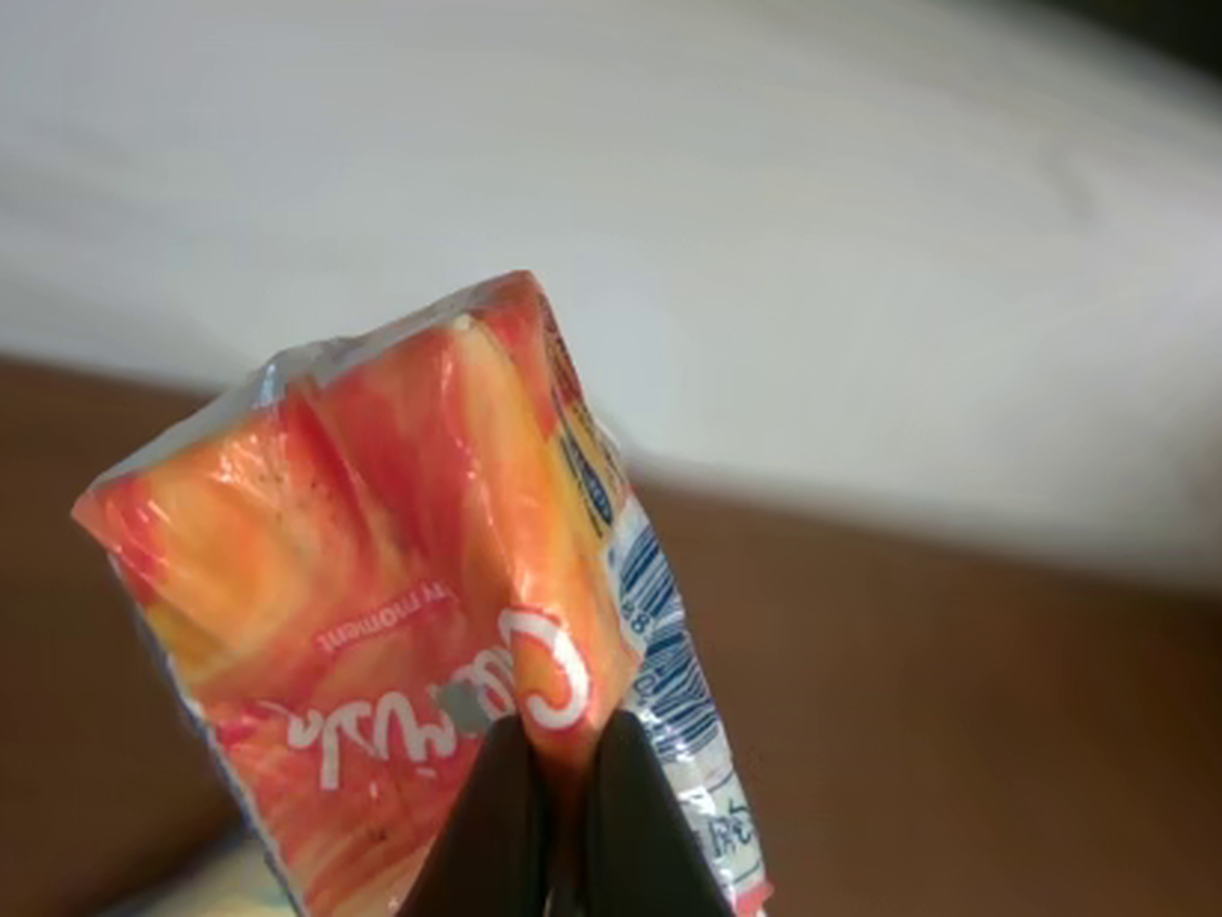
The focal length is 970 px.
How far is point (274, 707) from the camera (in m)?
0.102
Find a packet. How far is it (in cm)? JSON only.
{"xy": [378, 538], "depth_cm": 9.9}
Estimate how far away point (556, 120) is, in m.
0.515
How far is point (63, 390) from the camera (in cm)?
59.8
